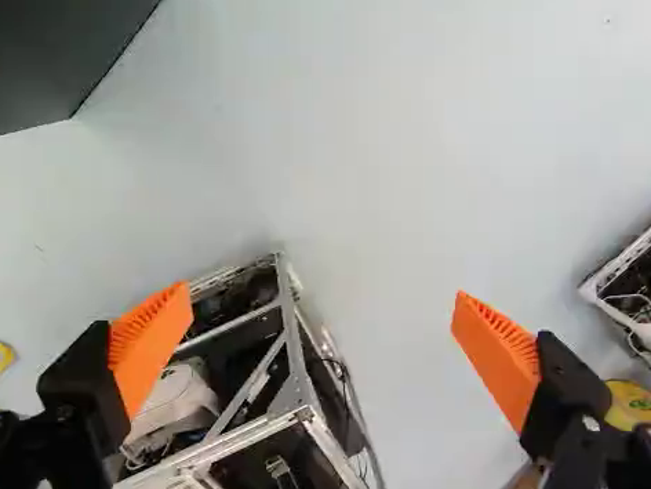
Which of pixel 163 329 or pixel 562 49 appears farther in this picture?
pixel 562 49

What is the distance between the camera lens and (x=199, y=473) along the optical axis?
19.16 inches

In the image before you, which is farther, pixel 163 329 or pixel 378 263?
pixel 378 263

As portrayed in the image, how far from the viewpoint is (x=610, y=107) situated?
3.200ft

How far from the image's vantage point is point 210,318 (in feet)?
2.929

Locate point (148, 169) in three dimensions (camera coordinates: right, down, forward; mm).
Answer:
(-423, -179, 776)

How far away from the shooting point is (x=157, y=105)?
0.723m

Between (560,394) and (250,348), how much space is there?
0.636 m

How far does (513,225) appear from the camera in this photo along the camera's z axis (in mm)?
1100

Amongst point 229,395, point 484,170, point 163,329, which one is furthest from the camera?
point 484,170

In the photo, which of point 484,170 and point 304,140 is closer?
point 304,140

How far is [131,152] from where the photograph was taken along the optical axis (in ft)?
2.471

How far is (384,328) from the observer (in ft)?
3.834

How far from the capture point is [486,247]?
1.116m

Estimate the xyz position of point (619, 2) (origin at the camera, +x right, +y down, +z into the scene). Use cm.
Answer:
(80.2, -65.8, 83.7)

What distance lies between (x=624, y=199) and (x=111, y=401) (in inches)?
60.54

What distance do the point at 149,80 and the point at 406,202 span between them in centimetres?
72.1

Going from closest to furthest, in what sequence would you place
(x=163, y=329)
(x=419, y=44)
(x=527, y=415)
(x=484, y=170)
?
(x=527, y=415), (x=163, y=329), (x=419, y=44), (x=484, y=170)

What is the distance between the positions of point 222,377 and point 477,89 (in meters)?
0.941

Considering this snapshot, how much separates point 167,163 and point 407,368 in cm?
106.8

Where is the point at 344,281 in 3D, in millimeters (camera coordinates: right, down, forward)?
(58, 116, 1048)

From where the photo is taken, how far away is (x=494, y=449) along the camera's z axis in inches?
64.66

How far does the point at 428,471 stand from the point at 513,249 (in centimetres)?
113.5
